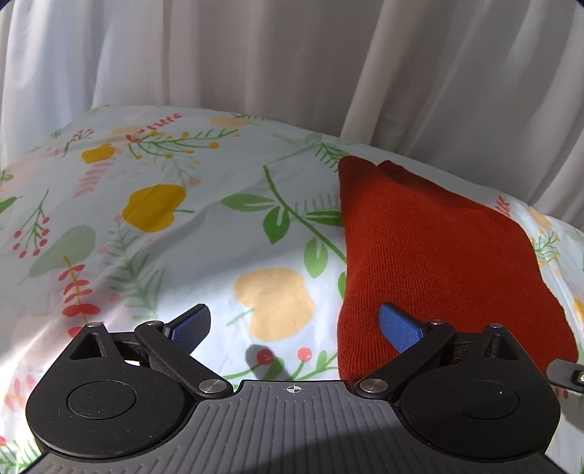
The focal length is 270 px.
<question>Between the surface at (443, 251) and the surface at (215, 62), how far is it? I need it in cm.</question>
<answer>About 45.4 cm.</answer>
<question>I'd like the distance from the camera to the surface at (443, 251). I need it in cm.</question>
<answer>About 16.8 cm.</answer>
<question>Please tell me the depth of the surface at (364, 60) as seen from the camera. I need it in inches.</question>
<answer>About 13.4 in.</answer>
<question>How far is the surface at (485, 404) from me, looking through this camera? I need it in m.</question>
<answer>About 0.042 m.</answer>
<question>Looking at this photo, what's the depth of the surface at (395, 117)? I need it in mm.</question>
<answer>About 404 mm.</answer>
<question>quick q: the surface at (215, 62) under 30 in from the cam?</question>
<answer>Yep.</answer>
